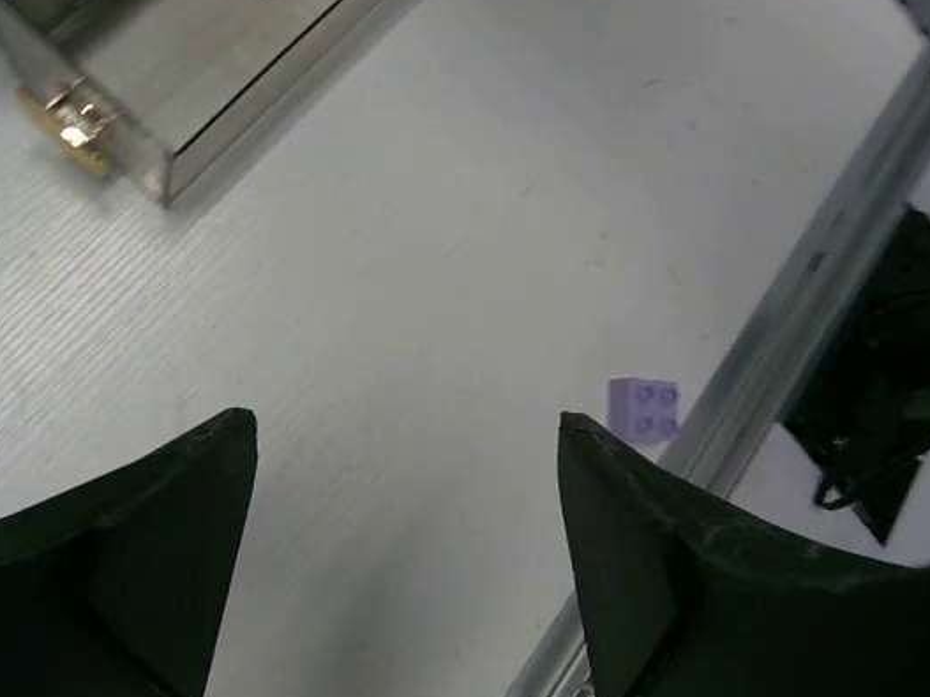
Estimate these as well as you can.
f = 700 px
Operator: Horizontal alignment with the gold latch at pixel (71,122) requires moving which way, left or right?
Robot: Left.
Operator: How far forward until the jaws are level with the gold latch at pixel (71,122)?
Robot: About 137 mm.
